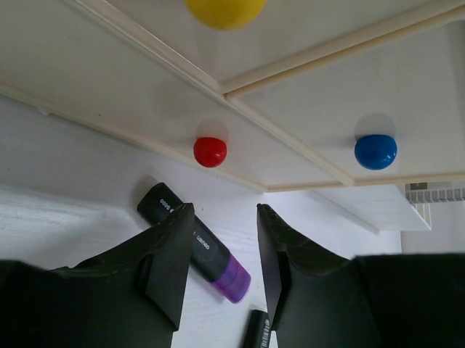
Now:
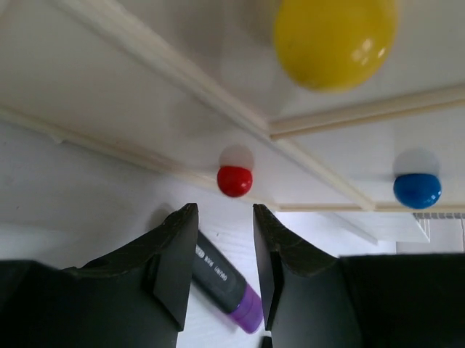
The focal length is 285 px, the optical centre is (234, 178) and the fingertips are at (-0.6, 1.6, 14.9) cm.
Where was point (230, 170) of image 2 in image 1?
[205, 141]
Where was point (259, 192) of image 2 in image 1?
[241, 169]
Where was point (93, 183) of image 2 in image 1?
[77, 153]
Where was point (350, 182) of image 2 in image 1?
[319, 151]
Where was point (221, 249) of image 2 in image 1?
[204, 221]
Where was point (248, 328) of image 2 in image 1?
[233, 298]
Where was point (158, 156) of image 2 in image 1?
[136, 128]
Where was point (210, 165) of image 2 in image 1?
[186, 138]
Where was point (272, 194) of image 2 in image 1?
[258, 174]
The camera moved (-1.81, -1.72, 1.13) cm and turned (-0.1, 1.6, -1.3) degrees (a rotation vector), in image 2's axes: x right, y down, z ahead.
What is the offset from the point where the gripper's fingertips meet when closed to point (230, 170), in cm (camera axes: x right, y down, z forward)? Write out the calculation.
In image 1: (205, 141)
Lens distortion: small
Corrected for the turn = (205, 141) rotated by (0.1, -1.6, 1.3) degrees = (198, 140)
Shift in x = 198 - 230 = -32 px
Pixels from centre = 198 - 234 = -36 px
Depth = (focal length * move right - pixels from centre * move ahead) / shift = (285 * (-1.81) - (-36) * 1.13) / (-32) = (-515.85 - (-40.68)) / (-32) = -475.17 / (-32) = 14.8 cm
Right of the camera = (x - centre x) * depth / focal length = (230 - 234) * 14.8 / 285 = -0.2 cm
Down from the camera = (y - centre y) * depth / focal length = (170 - 178) * 14.8 / 285 = -0.4 cm
Offset = (right, down, depth) - fingertips = (-0.2, -0.4, 14.8) - (-0.6, 1.6, 14.9) = (0.4, -2.0, -0.1) cm
Would closing now pinch that exact spot? maybe
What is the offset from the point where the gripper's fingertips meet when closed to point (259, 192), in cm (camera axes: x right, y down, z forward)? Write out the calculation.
In image 1: (241, 169)
Lens distortion: small
Corrected for the turn = (241, 169) rotated by (0.1, -1.6, 1.3) degrees = (233, 169)
Shift in x = 233 - 259 = -26 px
Pixels from centre = 233 - 234 = -1 px
Depth = (focal length * move right - pixels from centre * move ahead) / shift = (285 * (-1.81) - (-1) * 1.13) / (-26) = (-515.85 - (-1.13)) / (-26) = -514.72 / (-26) = 19.8 cm
Right of the camera = (x - centre x) * depth / focal length = (259 - 234) * 19.8 / 285 = 1.7 cm
Down from the camera = (y - centre y) * depth / focal length = (192 - 178) * 19.8 / 285 = 1.0 cm
Offset = (right, down, depth) - fingertips = (1.7, 1.0, 19.8) - (-0.6, 1.6, 14.9) = (2.3, -0.6, 4.9) cm
Would closing now pinch that exact spot? no
